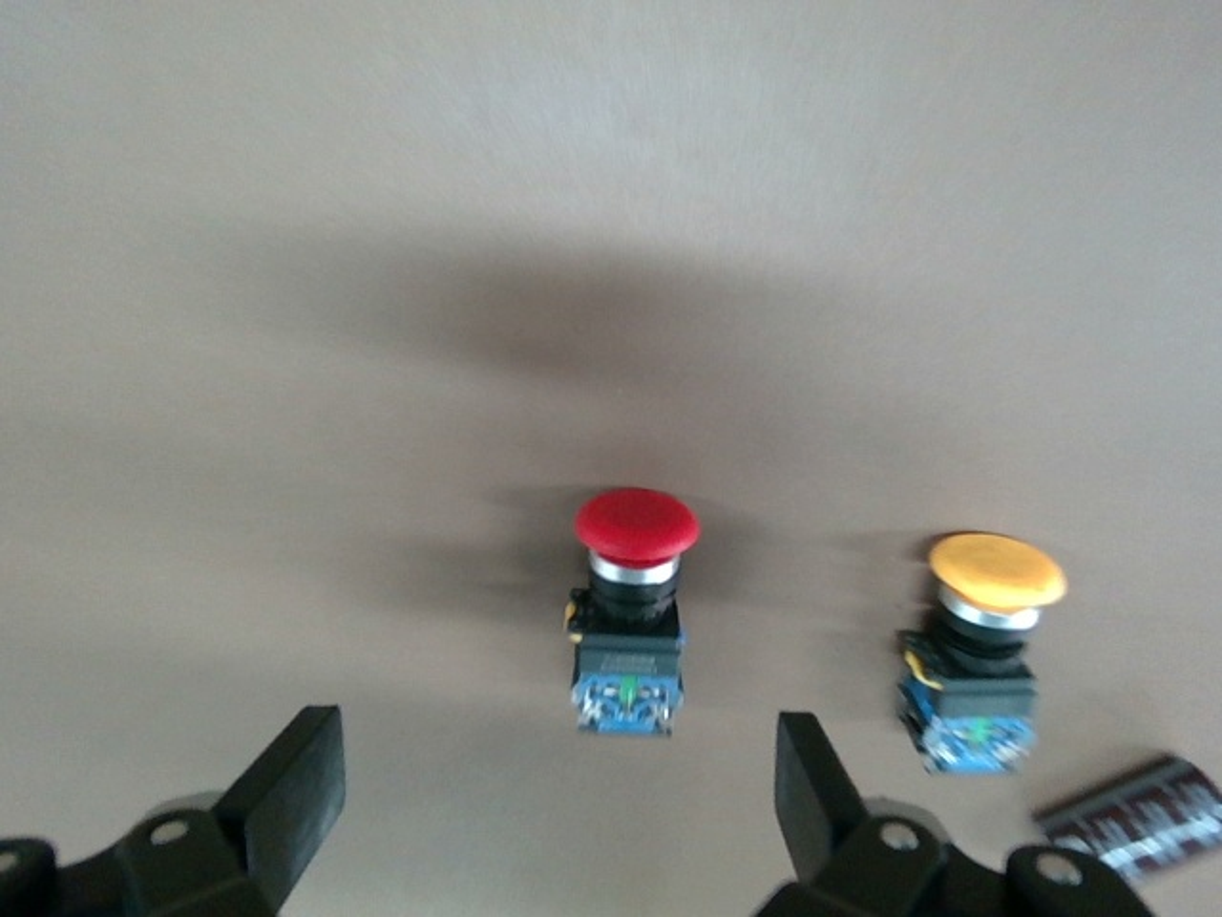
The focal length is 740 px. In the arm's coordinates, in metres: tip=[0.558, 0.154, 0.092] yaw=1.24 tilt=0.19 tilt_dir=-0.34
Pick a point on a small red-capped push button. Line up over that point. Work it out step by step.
Small red-capped push button: pixel (631, 608)
Where the gripper would land: (581, 548)
Error right in the image ≈ 0.017 m
Error up in the image ≈ -0.008 m
Image right, in the arm's axes = (cos(yaw), sin(yaw)) = (cos(1.24), sin(1.24)) = (0.325, 0.946)
Image up, in the arm's axes = (-sin(yaw), cos(yaw)) = (-0.946, 0.325)
Move = error right × image right + error up × image up = 0.017 × (0.325, 0.946) + (-0.008) × (-0.946, 0.325) = (0.013, 0.013) m
Target = tip + move = (0.558, 0.154) + (0.013, 0.013) = (0.571, 0.167) m
Length of the move = √(0.013² + 0.013²) = 0.018 m
Already lined up (within 0.02 m)? 0.018 < 0.02, so yes
